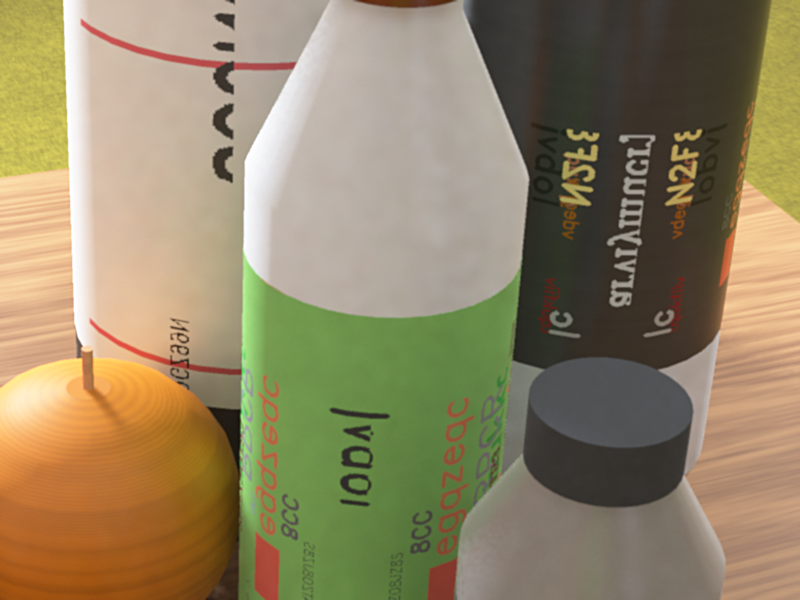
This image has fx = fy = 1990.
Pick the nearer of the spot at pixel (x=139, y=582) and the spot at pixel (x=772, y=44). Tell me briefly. The spot at pixel (x=139, y=582), by the look of it.
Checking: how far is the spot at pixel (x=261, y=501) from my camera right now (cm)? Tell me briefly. 42.7 cm or so.
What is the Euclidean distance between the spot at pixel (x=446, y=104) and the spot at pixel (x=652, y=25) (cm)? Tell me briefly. Roughly 9.1 cm.
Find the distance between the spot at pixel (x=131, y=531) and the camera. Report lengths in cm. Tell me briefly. Somewhere near 42.7 cm.
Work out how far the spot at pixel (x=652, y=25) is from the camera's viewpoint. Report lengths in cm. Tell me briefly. The spot at pixel (x=652, y=25) sits about 45.5 cm away.
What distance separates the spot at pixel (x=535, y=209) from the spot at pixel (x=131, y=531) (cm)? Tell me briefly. Close to 12.8 cm.
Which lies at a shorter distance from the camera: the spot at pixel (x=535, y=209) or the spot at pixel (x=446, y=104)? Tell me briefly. That would be the spot at pixel (x=446, y=104).
